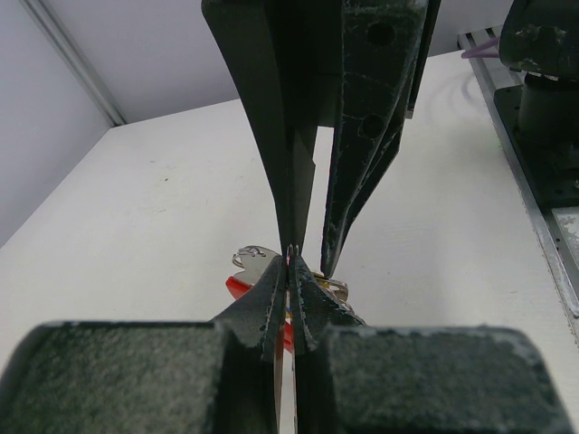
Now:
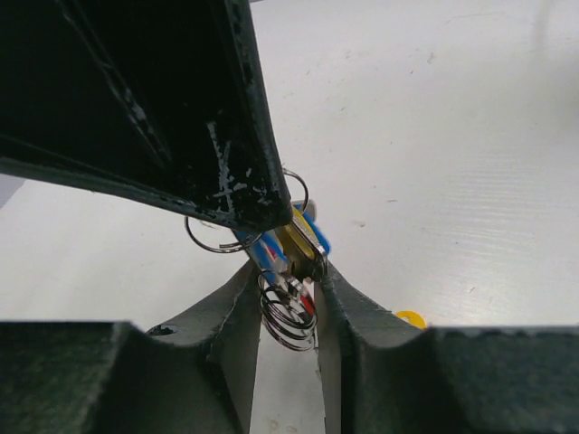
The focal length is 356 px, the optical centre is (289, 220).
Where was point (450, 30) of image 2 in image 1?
hidden
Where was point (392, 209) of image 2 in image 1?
hidden
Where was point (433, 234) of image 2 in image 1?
[371, 269]
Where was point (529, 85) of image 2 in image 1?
[418, 157]
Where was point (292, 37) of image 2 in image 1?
[235, 134]
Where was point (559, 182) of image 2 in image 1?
[450, 220]
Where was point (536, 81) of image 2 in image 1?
[422, 154]
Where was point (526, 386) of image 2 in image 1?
on the gripper
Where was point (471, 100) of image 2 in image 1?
hidden
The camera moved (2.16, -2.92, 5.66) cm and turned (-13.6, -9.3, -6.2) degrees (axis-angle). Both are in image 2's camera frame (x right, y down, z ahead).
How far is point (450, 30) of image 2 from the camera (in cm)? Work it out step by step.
Same point in image 1: hidden, so can't triangulate
Estimated depth ~ 36.1 cm
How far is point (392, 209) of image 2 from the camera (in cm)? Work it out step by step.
Same point in image 1: hidden, so can't triangulate
Estimated depth ~ 26.8 cm
